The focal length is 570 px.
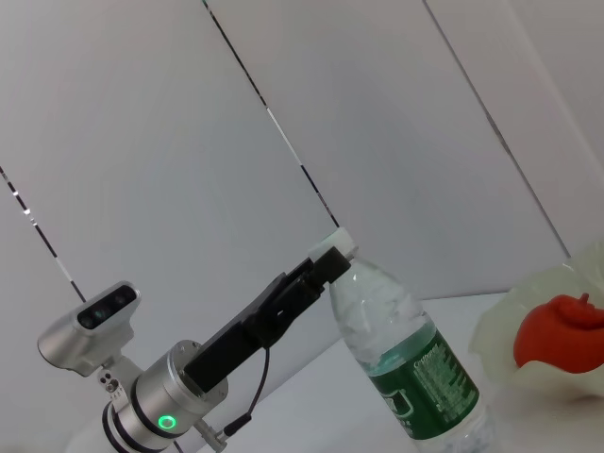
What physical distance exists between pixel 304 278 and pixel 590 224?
348 millimetres

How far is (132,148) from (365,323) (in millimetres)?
625

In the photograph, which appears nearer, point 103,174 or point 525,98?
point 525,98

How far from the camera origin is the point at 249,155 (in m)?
0.965

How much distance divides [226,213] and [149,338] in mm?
228

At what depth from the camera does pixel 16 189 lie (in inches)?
32.95

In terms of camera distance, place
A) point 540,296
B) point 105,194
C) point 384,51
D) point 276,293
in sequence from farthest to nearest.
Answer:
point 105,194 > point 384,51 > point 540,296 > point 276,293

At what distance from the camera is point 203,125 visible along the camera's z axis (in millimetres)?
942

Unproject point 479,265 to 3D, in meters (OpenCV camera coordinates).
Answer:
(0.227, 0.050, 0.758)

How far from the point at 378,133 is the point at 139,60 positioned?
408 millimetres

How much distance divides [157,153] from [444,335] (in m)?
0.520

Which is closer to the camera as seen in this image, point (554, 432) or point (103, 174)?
point (554, 432)

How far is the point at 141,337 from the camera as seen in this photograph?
0.869m

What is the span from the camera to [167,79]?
0.928m

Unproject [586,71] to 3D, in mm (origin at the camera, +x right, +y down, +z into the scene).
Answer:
(248, -140, 515)

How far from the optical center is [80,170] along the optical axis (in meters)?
0.865

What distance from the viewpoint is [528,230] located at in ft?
2.162

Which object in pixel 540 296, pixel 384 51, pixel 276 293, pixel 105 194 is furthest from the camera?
pixel 105 194

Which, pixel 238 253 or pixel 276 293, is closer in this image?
pixel 276 293

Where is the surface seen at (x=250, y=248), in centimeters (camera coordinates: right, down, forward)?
(-9.6, 3.5, 94.7)

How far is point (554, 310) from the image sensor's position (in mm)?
445

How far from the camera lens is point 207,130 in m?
0.943

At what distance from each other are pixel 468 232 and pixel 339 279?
39.3 centimetres
